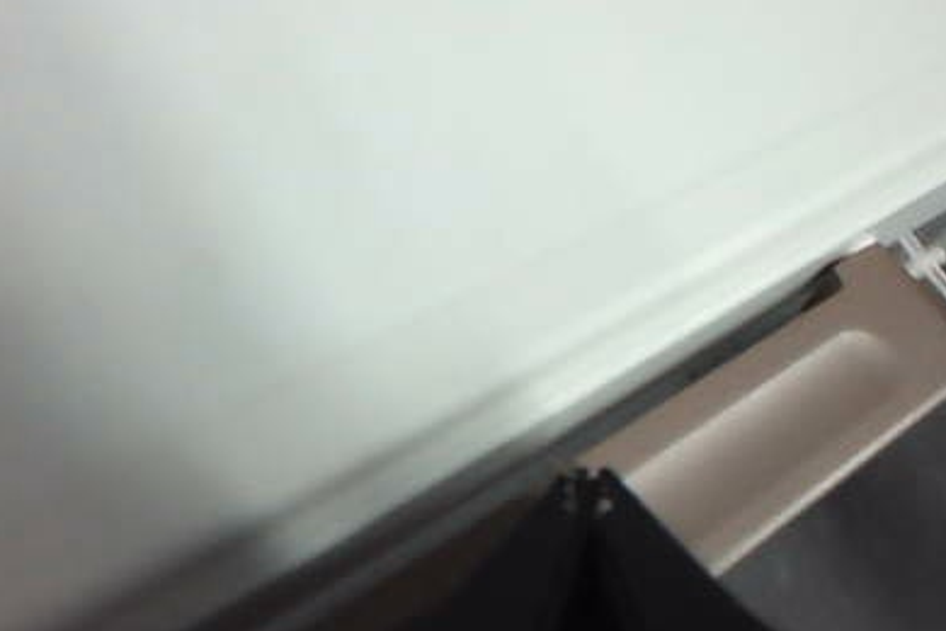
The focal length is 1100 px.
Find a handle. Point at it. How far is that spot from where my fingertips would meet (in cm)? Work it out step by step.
Where the fingertips would meet: pixel (585, 509), depth ≈ 13.3 cm
Handle: pixel (811, 406), depth ≈ 15.5 cm
Ahead = object depth − fingertip depth = 15.5 − 13.3 = 2.2 cm
Right of the fingertips ≈ 3.2 cm
Down from the fingertips ≈ -1.0 cm
Distance = √(ahead² + right² + down²) = √(2.2² + 3.2² + (-1.0)²) = 4.0 cm
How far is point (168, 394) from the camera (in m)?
0.119
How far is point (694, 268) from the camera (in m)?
0.150
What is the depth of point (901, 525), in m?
0.381
